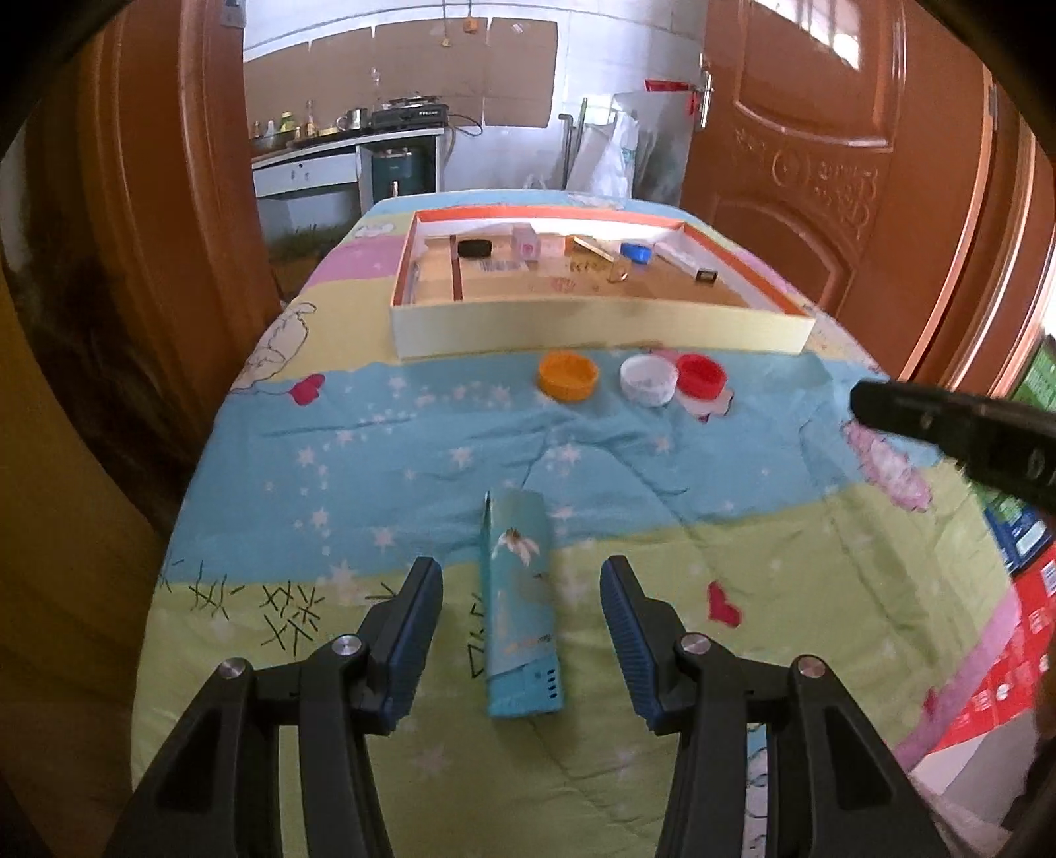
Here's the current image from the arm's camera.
does moving the shallow cardboard tray located at [594, 326] to the long teal box located at [522, 604] mean bringing it closer to the camera or farther from the camera? Answer in JSON.
Answer:
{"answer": "closer"}
does moving the red cap located at [700, 377] to the long teal box located at [522, 604] mean bringing it closer to the camera or farther from the camera? Answer in JSON.
Answer:
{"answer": "closer"}
With respect to the camera, is the orange cap located at [568, 375] moved farther or closer when it's brought to the long teal box located at [522, 604]? Answer in JSON.
Answer:
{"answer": "closer"}
In this wrist-camera shot, is the red cap located at [700, 377] to the right or the left of the long teal box located at [522, 604]? Answer in JSON.
Answer:
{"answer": "right"}
The red cap located at [700, 377] won't move. To reach it, does the long teal box located at [522, 604] go up or down in the image? Answer in JSON.
Answer:
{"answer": "up"}
Is the orange cap located at [568, 375] too big across to fit between gripper fingers set to 1.9 cm? Answer in JSON.
Answer:
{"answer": true}
Is the long teal box located at [522, 604] at a larger or smaller distance from the camera than the white cap located at [649, 379]? Say farther or closer. Answer in JSON.
Answer:
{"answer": "closer"}
Is the long teal box located at [522, 604] too wide to fit in a gripper that opens to 4 cm? Answer in JSON.
Answer:
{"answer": false}
